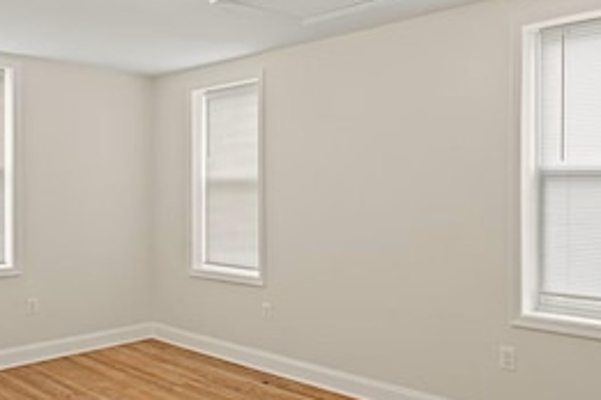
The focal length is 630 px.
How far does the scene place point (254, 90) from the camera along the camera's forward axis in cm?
511

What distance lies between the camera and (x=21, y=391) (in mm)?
4298

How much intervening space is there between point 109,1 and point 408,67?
72.5 inches

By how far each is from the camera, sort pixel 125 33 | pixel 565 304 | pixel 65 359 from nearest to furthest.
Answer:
pixel 565 304 → pixel 125 33 → pixel 65 359

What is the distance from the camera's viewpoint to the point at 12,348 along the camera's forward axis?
4.96 metres

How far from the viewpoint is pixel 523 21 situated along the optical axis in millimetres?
3418

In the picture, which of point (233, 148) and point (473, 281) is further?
point (233, 148)

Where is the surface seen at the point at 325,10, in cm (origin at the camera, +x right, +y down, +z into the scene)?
(15, -114, 376)

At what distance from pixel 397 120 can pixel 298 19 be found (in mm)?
903

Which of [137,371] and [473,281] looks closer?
[473,281]

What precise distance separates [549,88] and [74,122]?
380cm

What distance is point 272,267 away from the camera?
191 inches

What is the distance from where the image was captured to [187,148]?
18.2 ft

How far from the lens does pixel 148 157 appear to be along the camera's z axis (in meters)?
5.91

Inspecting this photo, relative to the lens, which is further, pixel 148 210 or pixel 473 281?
pixel 148 210

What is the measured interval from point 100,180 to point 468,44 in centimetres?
342

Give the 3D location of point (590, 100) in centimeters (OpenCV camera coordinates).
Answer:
(152, -53, 329)

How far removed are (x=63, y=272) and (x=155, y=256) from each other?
2.94 ft

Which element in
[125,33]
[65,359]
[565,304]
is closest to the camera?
[565,304]

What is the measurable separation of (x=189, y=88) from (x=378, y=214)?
2.32m

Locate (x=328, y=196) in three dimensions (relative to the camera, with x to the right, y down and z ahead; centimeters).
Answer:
(19, -3, 444)

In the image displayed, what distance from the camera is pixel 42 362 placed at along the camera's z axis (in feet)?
16.6

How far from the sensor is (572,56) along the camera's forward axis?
11.0 ft
